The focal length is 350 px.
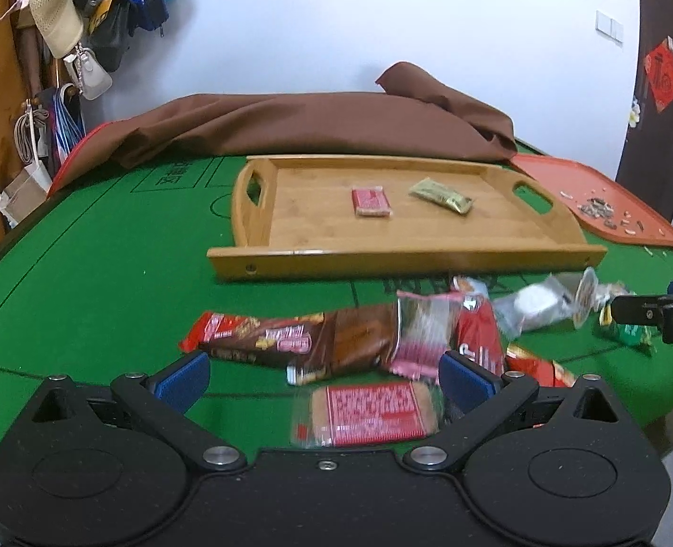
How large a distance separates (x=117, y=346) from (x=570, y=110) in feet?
5.002

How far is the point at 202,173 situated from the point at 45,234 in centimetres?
24.6

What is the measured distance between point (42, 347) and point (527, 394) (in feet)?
0.943

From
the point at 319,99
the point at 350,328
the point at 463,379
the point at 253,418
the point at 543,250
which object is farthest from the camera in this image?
the point at 319,99

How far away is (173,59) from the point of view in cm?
87.0

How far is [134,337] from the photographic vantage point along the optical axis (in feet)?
0.692

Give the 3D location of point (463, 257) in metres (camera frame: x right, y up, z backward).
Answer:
(0.103, 0.013, -0.274)

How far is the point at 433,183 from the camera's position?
0.408 metres

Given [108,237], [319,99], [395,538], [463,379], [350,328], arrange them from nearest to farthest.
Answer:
[395,538] < [463,379] < [350,328] < [108,237] < [319,99]

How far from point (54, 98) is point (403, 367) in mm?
970

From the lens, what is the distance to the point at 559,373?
167mm

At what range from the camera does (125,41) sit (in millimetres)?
617

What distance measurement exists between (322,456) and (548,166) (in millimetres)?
769

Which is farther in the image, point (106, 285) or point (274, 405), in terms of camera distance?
point (106, 285)

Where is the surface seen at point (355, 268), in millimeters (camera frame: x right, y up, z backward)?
(15, 4, -270)

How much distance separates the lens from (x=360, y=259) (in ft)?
0.870

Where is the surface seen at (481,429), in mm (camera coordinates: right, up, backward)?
(32, -35, -68)

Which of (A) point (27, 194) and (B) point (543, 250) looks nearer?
(B) point (543, 250)

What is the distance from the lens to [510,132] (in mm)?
631

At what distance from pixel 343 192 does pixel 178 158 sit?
0.335 meters

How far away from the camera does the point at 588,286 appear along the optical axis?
0.743ft

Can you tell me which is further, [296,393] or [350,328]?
[350,328]

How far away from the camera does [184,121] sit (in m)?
0.487
